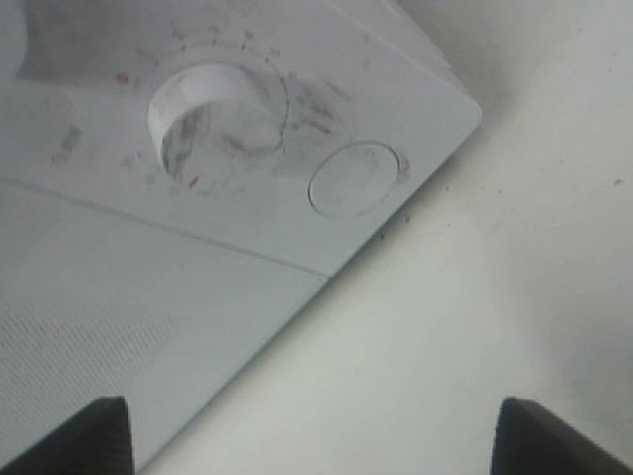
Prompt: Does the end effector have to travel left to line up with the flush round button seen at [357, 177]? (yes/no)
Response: No.

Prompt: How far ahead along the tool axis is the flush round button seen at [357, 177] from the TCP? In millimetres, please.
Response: Around 128 millimetres to go.

